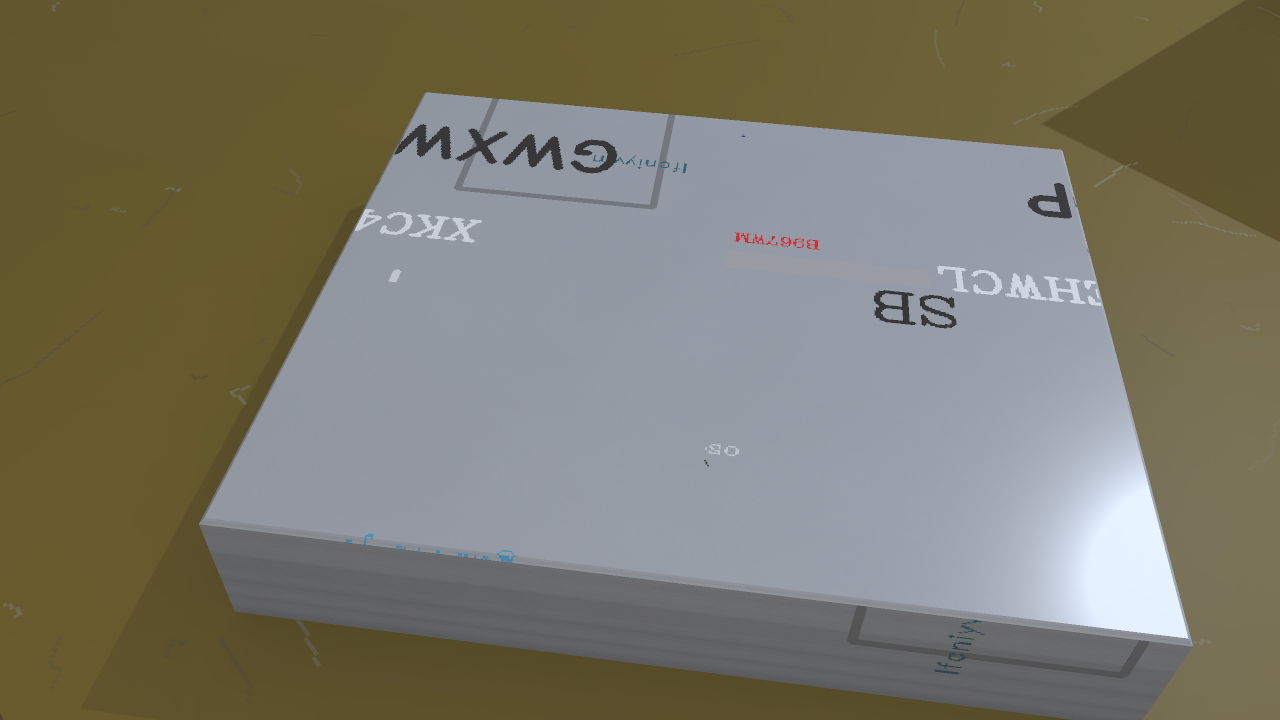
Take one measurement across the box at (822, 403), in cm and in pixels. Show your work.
Real span ≈ 15.4 cm
Edge pixels: (298, 335), (1139, 444)
Span in the image = √((1139 - 298)² + (444 - 335)²) = 848 px
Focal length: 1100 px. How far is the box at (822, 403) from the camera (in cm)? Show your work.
Depth = focal length · real span / span in the image = 1100 · 15.4 / 848 = 20.0 cm
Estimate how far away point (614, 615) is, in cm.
18.0
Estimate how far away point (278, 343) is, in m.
0.246
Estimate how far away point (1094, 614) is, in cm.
16.9
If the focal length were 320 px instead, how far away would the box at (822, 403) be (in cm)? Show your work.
Depth = focal length · real span / span in the image = 320 · 15.4 / 848 = 5.8 cm
